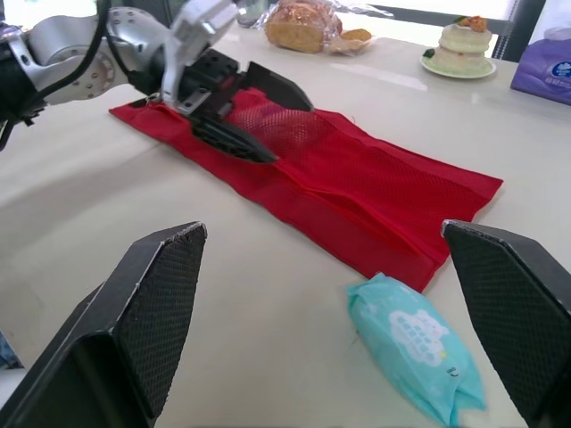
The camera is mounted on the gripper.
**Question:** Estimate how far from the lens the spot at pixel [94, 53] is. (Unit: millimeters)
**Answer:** 293 mm.

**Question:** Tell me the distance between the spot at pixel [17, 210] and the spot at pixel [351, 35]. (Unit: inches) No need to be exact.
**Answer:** 22 in.

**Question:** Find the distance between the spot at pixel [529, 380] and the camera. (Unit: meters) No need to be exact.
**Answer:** 0.07 m.

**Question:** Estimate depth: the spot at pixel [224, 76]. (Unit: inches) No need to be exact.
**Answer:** 12 in.

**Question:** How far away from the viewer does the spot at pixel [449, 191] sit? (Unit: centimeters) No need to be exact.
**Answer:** 33 cm.

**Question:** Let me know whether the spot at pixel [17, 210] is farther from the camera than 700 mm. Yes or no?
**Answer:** No.

